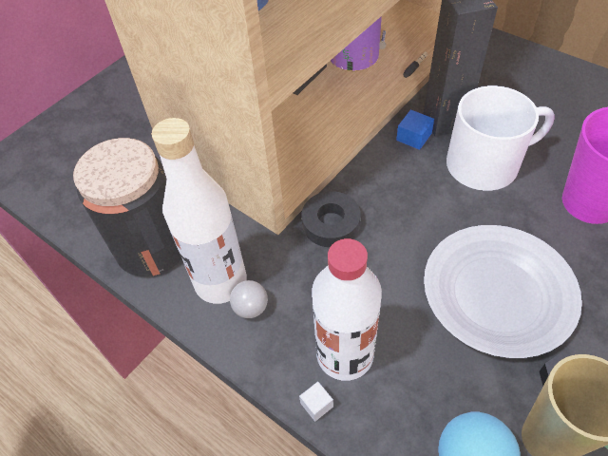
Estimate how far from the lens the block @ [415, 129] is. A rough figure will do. 28 inches
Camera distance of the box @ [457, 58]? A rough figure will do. 25 inches
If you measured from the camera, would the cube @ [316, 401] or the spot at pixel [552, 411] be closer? The spot at pixel [552, 411]
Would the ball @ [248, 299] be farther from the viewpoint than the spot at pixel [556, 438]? Yes
